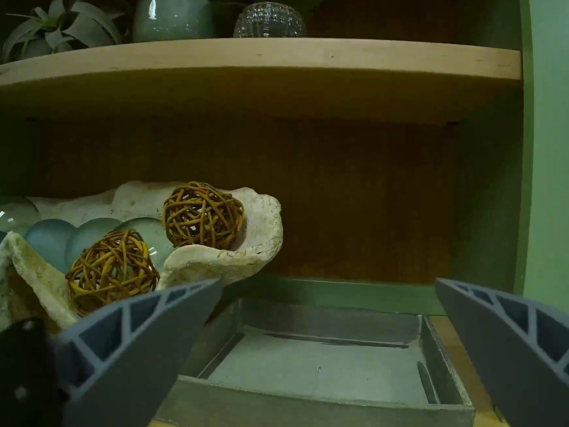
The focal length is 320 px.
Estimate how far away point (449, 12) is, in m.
0.55
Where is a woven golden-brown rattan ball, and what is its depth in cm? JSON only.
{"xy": [205, 215], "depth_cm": 31.0}
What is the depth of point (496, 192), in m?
0.39
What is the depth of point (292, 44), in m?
0.29
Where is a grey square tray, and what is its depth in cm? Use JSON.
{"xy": [361, 382], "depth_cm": 33.8}
